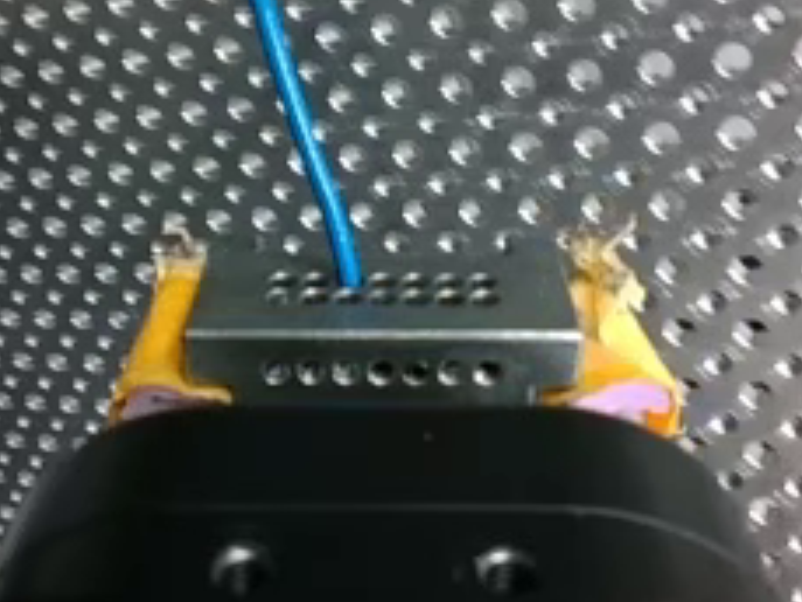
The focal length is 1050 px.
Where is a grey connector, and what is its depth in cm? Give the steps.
Position in the image: (376, 351)
Edges: (187, 322), (576, 322)
Apparent span = 576 − 187 = 389 px
Real span ≈ 4.2 cm
Depth = focal length × real span / apparent span = 1050 × 4.2 / 389 = 11.3 cm
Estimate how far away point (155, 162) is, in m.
0.384
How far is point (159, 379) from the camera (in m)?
0.112
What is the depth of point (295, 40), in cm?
34.0
